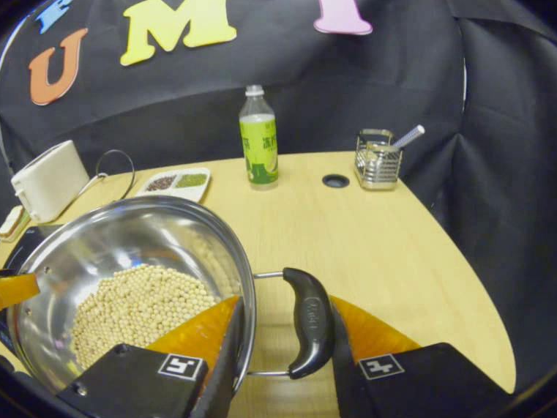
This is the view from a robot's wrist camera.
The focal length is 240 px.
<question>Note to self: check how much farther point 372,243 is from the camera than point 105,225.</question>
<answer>9.7 centimeters.</answer>
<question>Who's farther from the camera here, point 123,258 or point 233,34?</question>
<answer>Point 233,34.</answer>
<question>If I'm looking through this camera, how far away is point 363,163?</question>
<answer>42.2 centimeters.</answer>
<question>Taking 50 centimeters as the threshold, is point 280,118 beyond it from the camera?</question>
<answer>Yes.</answer>
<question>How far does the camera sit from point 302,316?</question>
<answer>11.4 centimeters.</answer>
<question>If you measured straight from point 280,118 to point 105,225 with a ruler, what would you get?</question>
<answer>56.9 centimeters.</answer>
